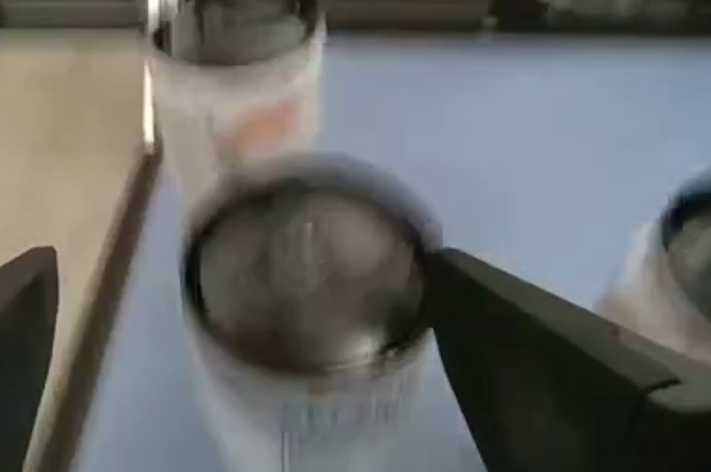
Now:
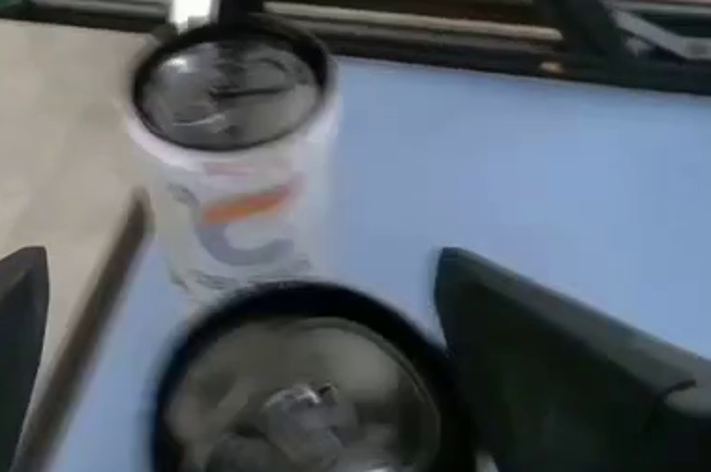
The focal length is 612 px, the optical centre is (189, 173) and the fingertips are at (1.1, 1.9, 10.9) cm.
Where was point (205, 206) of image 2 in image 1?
[222, 124]
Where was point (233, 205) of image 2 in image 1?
[245, 125]
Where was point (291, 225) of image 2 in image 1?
[294, 149]
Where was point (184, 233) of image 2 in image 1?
[203, 160]
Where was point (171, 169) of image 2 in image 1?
[187, 101]
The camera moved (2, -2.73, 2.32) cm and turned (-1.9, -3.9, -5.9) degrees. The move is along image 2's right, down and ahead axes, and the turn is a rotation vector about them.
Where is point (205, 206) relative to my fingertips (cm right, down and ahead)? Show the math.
In image 1: (222, 124)
Lens distortion: small
Corrected for the turn = (222, 124) rotated by (1.9, 3.9, 5.9) degrees = (270, 109)
Disparity in y = 109 - 206 = -97 px
Pixels from centre = 109 - 173 = -64 px
Depth = (focal length * move down - pixels from centre * move ahead) / disparity = (612 * (-2.73) - (-64) * 2.32) / (-97) = (-1670.76 - (-148.48)) / (-97) = -1522.28 / (-97) = 15.7 cm
Right of the camera = (x - centre x) * depth / focal length = (205 - 189) * 15.7 / 612 = 0.4 cm
Down from the camera = (y - centre y) * depth / focal length = (206 - 173) * 15.7 / 612 = 0.8 cm
From the fingertips = (right, down, depth) - fingertips = (0.4, 0.8, 15.7) - (1.1, 1.9, 10.9) = (-0.7, -1.1, 4.8) cm
Between the fingers? no
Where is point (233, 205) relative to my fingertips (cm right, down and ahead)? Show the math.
In image 1: (245, 125)
Lens distortion: small
Corrected for the turn = (245, 125) rotated by (1.9, 3.9, 5.9) degrees = (293, 112)
Disparity in y = 112 - 205 = -93 px
Pixels from centre = 112 - 173 = -61 px
Depth = (focal length * move down - pixels from centre * move ahead) / disparity = (612 * (-2.73) - (-61) * 2.32) / (-93) = (-1670.76 - (-141.52)) / (-93) = -1529.24 / (-93) = 16.4 cm
Right of the camera = (x - centre x) * depth / focal length = (233 - 189) * 16.4 / 612 = 1.2 cm
Down from the camera = (y - centre y) * depth / focal length = (205 - 173) * 16.4 / 612 = 0.9 cm
From the fingertips = (right, down, depth) - fingertips = (1.2, 0.9, 16.4) - (1.1, 1.9, 10.9) = (0.1, -1.0, 5.5) cm
Between the fingers? no
